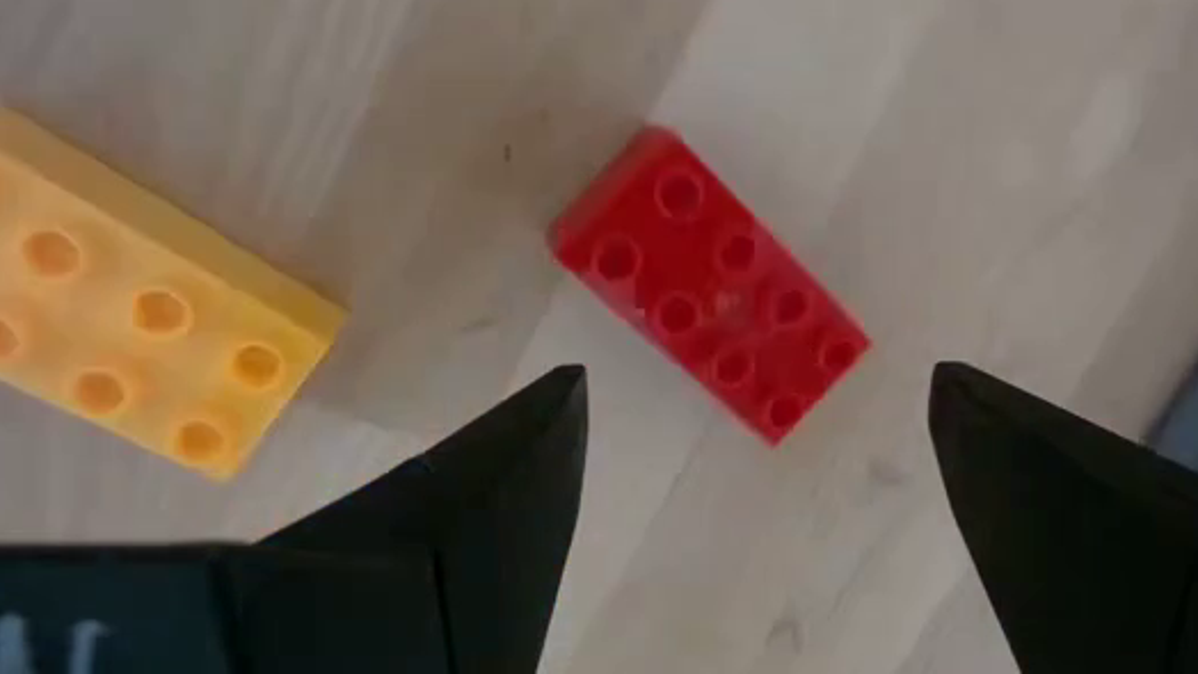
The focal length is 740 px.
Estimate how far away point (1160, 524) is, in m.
0.06
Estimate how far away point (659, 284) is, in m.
0.14
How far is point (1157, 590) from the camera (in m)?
0.06
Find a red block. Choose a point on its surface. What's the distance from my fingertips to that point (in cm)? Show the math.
Where the fingertips would meet: pixel (752, 393), depth ~ 10.9 cm
Red block: pixel (709, 282), depth ~ 14.2 cm
Forward = object depth - fingertip depth = 14.2 - 10.9 = 3.3 cm
Right of the fingertips ~ -0.5 cm
Down from the fingertips ~ -1.6 cm
Total distance = sqrt(forward**2 + right**2 + down**2) = sqrt(3.3**2 + (-0.5)**2 + (-1.6)**2) = 3.7 cm
